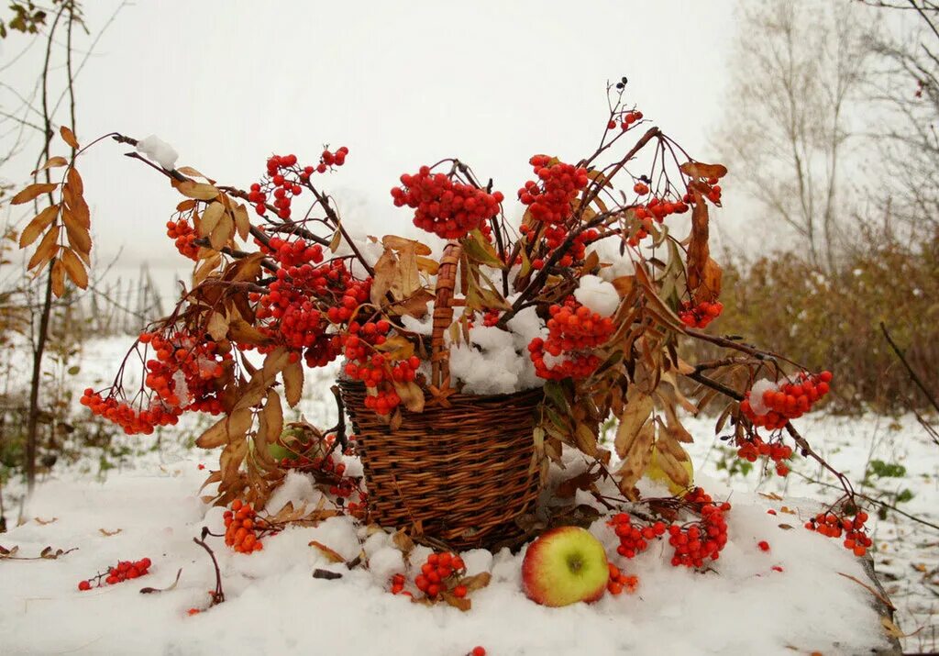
Of the basket rim and the wicker basket, the object with the longer maximum extent is the wicker basket.
At full length, the red rowan berry cluster at (167, 383) measures close to 118 mm.
distance from the wicker basket at (451, 451) to the apple at (564, 568) is roughly 140 mm
A grasp on the apple at (564, 568) requires a jaw opening of about 74 mm.
